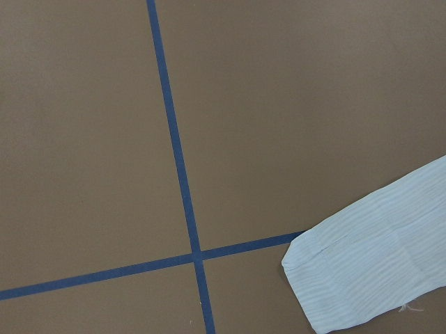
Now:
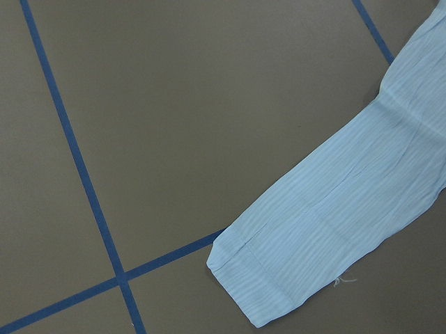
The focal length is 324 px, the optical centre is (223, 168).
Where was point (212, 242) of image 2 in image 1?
[290, 241]
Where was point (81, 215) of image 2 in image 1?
[167, 185]
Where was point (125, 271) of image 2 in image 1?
[201, 249]
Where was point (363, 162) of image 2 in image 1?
out of view
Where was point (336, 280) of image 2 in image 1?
[403, 306]
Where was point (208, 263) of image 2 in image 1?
[282, 261]
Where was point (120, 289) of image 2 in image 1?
[194, 267]
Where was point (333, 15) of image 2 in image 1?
out of view
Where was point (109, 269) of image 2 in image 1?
[187, 245]
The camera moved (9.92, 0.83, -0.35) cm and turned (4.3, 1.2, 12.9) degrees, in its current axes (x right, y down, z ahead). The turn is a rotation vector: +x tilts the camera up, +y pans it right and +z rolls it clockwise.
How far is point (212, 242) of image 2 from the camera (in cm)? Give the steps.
Match in image 1: (290, 241)
Lens distortion: small
Corrected for the turn = (290, 241) rotated by (-4.3, -1.2, -12.9) degrees = (302, 250)
Disparity in x = 302 - 212 = 90 px
Pixels from centre = 302 - 223 = 79 px
Depth = (focal length * move right - pixels from centre * move ahead) / disparity = (324 * 9.92 - 79 * (-0.35)) / 90 = (3214.08 - (-27.65)) / 90 = 3241.73 / 90 = 36.0 cm
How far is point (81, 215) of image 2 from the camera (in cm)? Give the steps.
Match in image 1: (167, 185)
Lens distortion: small
Corrected for the turn = (167, 185) rotated by (-4.3, -1.2, -12.9) degrees = (168, 222)
Disparity in x = 168 - 81 = 87 px
Pixels from centre = 168 - 223 = -55 px
Depth = (focal length * move right - pixels from centre * move ahead) / disparity = (324 * 9.92 - (-55) * (-0.35)) / 87 = (3214.08 - 19.25) / 87 = 3194.83 / 87 = 36.7 cm
